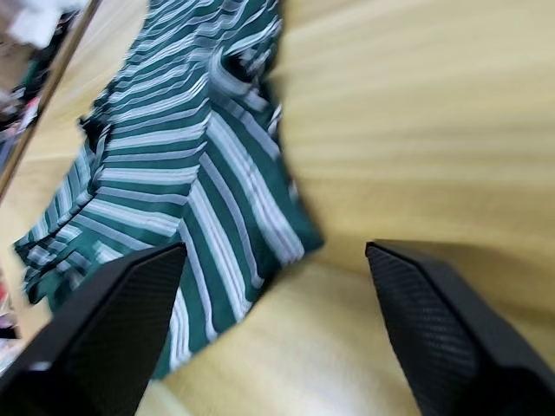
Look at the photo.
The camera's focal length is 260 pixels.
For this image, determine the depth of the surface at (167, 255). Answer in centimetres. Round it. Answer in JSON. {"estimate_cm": 9}
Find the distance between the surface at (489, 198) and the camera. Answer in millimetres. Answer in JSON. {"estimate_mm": 84}
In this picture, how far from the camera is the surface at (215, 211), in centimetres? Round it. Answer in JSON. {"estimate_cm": 16}
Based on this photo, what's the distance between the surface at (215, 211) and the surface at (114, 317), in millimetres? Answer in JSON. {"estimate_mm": 102}
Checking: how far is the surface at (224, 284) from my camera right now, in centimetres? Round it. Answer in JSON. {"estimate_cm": 14}
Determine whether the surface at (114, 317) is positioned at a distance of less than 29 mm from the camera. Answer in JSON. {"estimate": false}
